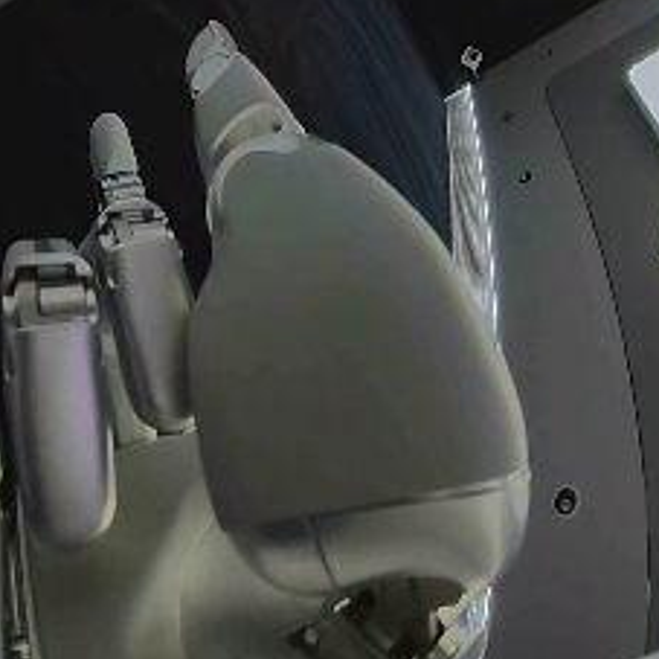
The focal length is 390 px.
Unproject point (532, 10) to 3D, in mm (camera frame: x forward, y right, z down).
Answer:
(2495, 1731, -1806)

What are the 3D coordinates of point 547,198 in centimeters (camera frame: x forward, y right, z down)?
(196.6, 120.1, -48.2)

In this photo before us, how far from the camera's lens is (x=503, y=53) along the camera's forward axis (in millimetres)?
2695

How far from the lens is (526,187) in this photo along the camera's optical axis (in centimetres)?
207.8

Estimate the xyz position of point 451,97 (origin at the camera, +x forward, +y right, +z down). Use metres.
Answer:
(2.855, 1.034, -1.387)

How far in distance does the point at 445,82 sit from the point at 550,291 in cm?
171.9

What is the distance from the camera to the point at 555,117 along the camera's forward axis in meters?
2.186

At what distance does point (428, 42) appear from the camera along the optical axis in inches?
101.86

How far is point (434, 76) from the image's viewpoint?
9.005 feet

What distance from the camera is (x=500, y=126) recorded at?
242.9 cm

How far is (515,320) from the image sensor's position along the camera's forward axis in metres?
1.772

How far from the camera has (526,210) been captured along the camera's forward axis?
79.00 inches

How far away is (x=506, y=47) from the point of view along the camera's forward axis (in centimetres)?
267.0
